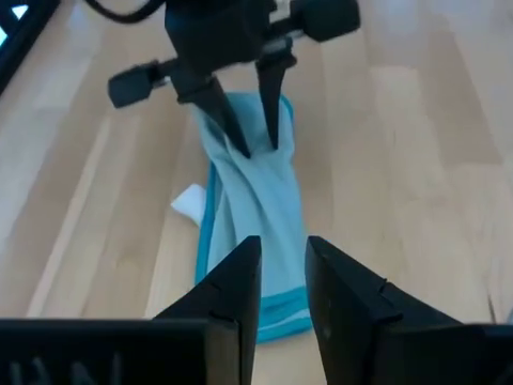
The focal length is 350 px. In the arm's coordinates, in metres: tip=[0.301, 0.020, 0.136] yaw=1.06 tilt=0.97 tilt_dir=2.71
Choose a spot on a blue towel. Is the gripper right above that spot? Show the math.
Blue towel: at (253, 208)
Spot straight below the gripper: (293, 351)
Error right in the image ~ -0.025 m
Error up in the image ~ 0.106 m
Image right, in the arm's axes = (cos(yaw), sin(yaw)) = (cos(1.06), sin(1.06)) = (0.489, 0.872)
Image up, in the arm's axes = (-sin(yaw), cos(yaw)) = (-0.872, 0.489)
Move = error right * image right + error up * image up = -0.025 * (0.489, 0.872) + 0.106 * (-0.872, 0.489) = (-0.105, 0.030) m
New position = tip + move = (0.301, 0.020) + (-0.105, 0.030) = (0.196, 0.050) m
Distance to move = sqrt((-0.105)**2 + 0.030**2) = 0.109 m
Lined up (within 0.02 m)? 0.109 >= 0.02, so no
